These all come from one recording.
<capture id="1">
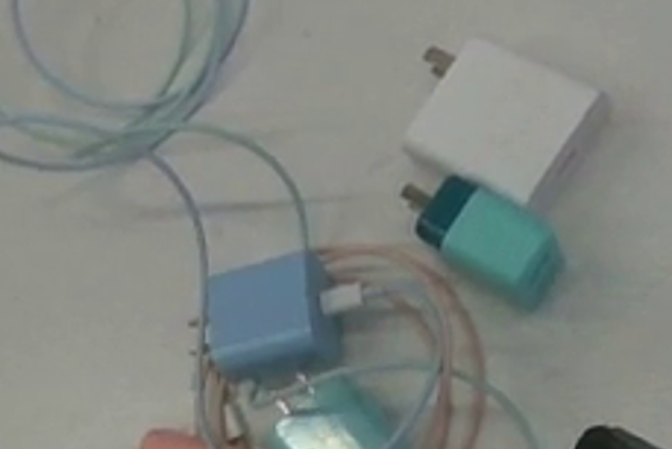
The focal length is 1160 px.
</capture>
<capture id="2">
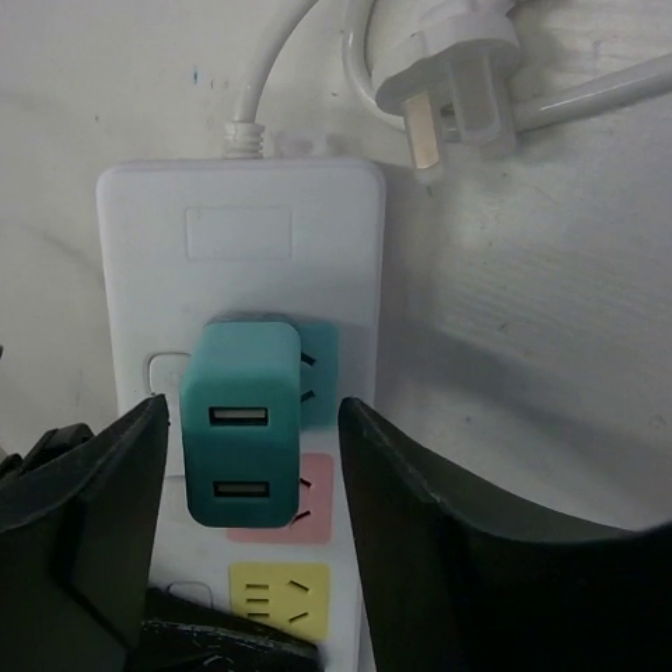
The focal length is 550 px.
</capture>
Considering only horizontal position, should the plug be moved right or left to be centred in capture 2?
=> left
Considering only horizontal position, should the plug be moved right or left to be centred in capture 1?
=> left
